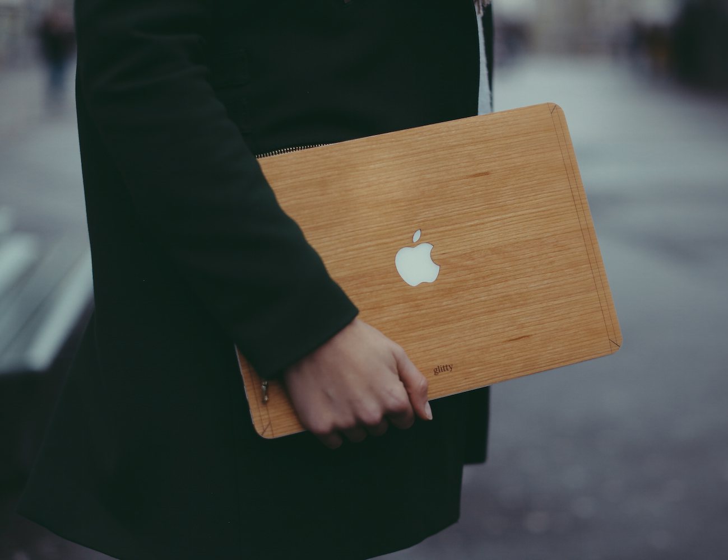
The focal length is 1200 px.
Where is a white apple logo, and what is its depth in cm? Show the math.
Pixel: (416, 262)
Edges: (414, 232), (421, 283)
Size in pixels = √((421 − 414)² + (283 − 232)²) = 51 px
True size ≈ 4.5 cm
Distance from the camera = focal length × true size ÷ size in pixels = 1200 × 4.5 ÷ 51 = 105.9 cm
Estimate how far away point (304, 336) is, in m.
0.963
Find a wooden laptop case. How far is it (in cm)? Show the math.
Pixel: (477, 248)
Edges: (282, 205), (602, 263)
Size in pixels = √((602 − 282)² + (263 − 205)²) = 325 px
True size ≈ 29.2 cm
Distance from the camera = focal length × true size ÷ size in pixels = 1200 × 29.2 ÷ 325 = 107.8 cm
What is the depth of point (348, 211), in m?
1.052
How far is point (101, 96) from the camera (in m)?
0.958
